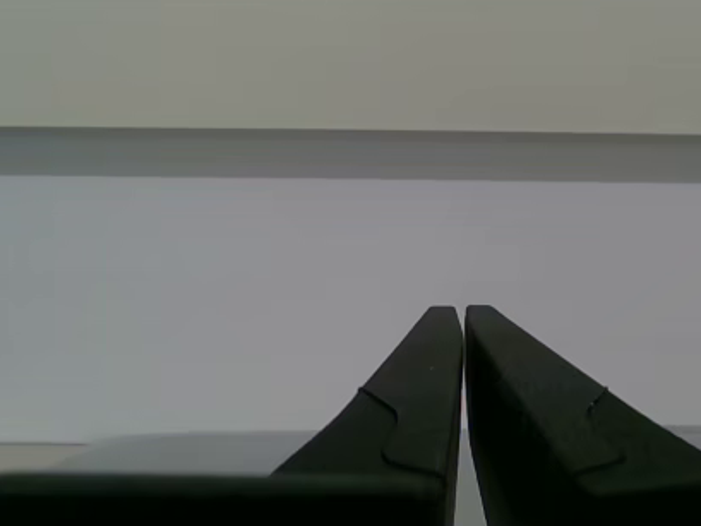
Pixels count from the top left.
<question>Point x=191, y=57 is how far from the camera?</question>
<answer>Its depth is about 437 millimeters.</answer>
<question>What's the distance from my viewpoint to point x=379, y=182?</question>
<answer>Approximately 506 millimeters.</answer>
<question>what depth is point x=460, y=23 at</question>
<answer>About 419 millimeters.</answer>
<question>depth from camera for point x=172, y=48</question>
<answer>436 millimeters from the camera.</answer>
